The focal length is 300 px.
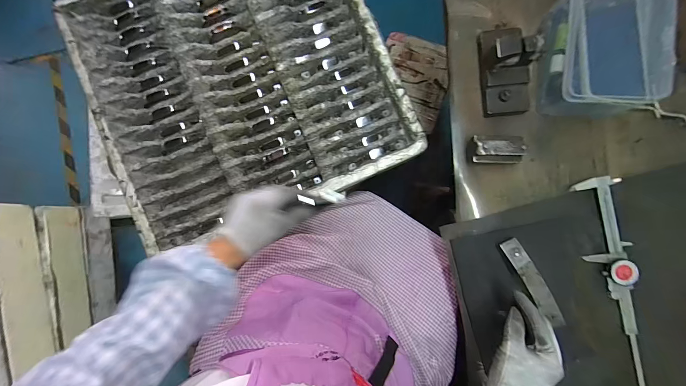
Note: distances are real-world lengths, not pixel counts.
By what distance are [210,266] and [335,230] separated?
249 mm

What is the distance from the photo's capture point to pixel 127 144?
0.571 meters

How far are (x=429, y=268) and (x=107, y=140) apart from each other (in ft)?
2.115

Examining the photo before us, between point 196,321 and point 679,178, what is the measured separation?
754mm

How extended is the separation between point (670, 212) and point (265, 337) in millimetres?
685

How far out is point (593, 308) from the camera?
0.455m

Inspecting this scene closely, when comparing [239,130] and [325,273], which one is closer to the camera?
[325,273]

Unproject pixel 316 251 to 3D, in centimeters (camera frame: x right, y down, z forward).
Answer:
(-4.7, 10.5, 53.1)

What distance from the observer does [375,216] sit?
1.955 feet

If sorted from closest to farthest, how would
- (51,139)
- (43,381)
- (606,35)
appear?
(43,381) < (606,35) < (51,139)

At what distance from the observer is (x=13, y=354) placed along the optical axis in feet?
1.793

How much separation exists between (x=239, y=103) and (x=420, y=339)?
0.546 m

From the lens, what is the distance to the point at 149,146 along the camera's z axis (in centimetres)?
57.2

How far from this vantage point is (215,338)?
439 millimetres

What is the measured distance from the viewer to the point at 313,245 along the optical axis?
21.16 inches

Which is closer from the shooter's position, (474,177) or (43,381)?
(43,381)

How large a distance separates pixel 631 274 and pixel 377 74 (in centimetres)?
52.2

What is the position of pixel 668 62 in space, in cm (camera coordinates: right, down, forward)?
(41.1, -16.4, 37.7)

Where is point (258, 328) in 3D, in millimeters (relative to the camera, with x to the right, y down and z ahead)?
(-119, 191, 420)

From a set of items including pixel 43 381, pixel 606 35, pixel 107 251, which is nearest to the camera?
pixel 43 381

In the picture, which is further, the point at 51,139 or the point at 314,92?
the point at 51,139

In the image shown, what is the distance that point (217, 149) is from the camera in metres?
0.552

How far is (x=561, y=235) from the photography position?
18.18 inches
